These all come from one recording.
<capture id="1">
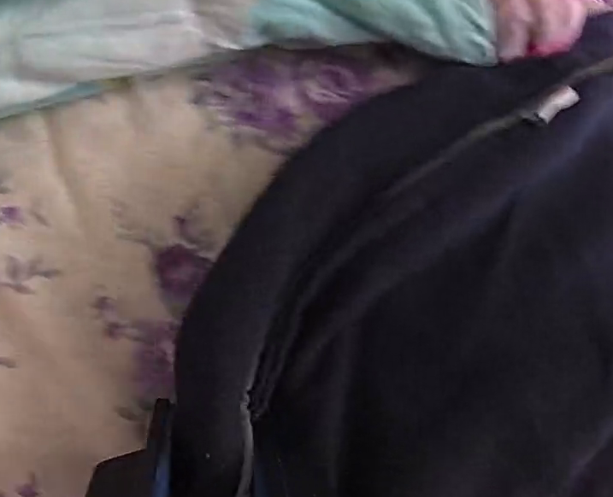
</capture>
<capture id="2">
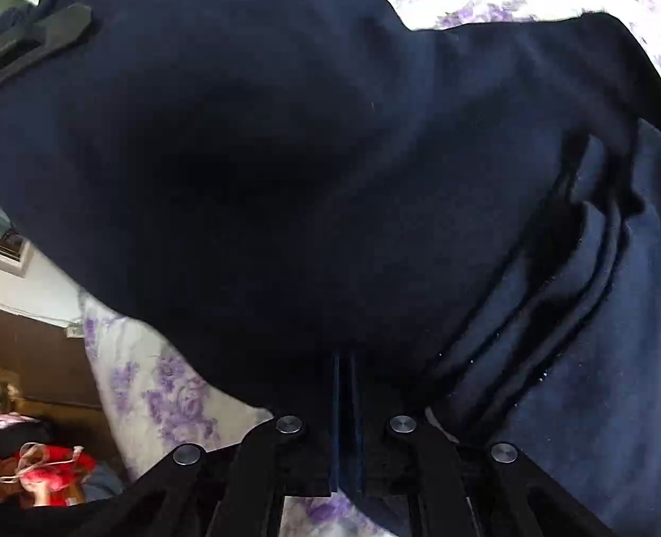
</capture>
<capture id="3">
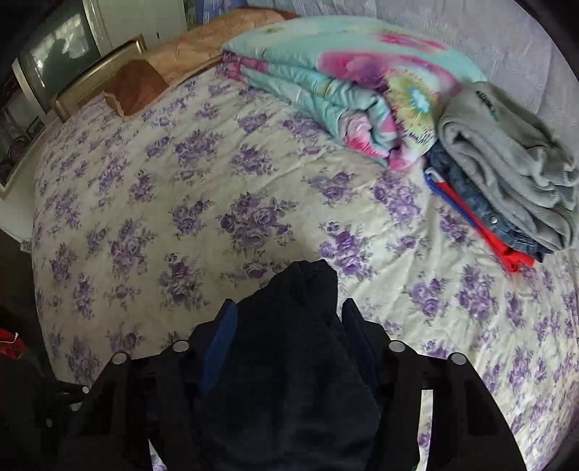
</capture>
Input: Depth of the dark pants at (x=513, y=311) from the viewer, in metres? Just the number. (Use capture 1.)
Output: 0.145
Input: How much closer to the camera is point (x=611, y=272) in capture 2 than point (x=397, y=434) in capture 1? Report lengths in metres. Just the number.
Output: 0.051
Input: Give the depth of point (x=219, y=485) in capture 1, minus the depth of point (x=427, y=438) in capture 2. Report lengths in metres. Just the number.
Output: 0.029
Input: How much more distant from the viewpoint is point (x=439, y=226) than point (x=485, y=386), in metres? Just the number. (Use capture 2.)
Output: 0.021
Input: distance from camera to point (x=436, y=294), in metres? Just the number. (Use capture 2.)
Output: 0.109
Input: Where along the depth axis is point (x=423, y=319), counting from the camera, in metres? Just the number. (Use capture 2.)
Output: 0.110
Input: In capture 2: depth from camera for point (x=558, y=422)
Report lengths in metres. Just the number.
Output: 0.074
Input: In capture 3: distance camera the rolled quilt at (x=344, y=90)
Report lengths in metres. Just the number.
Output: 0.205
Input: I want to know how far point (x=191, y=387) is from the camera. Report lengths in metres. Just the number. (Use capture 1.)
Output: 0.104
